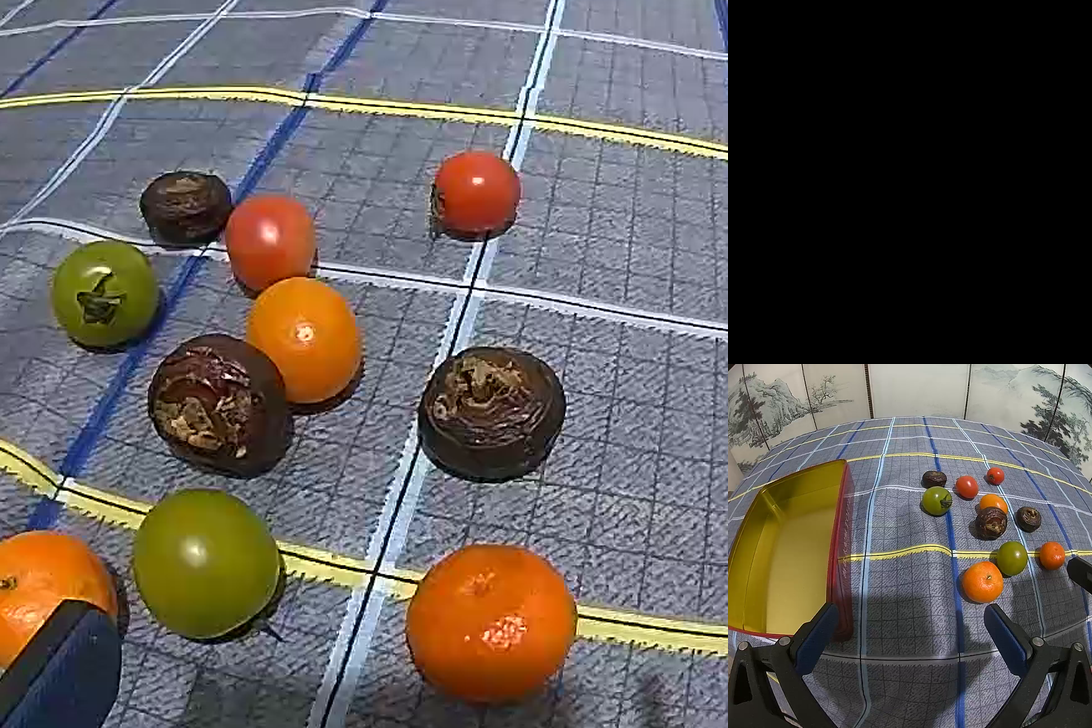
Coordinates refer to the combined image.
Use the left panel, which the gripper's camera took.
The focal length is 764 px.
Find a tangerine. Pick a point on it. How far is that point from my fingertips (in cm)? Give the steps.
Where the fingertips would meet: at (443, 594), depth ≈ 12.9 cm
Tangerine: at (492, 620), depth ≈ 15.8 cm
Forward = object depth − fingertip depth = 15.8 − 12.9 = 2.9 cm
Right of the fingertips ≈ 1.1 cm
Down from the fingertips ≈ 1.4 cm
Distance = √(forward² + right² + down²) = √(2.9² + 1.1² + 1.4²) = 3.4 cm
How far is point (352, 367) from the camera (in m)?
0.22
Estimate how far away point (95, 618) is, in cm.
9.8
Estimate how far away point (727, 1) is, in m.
0.43
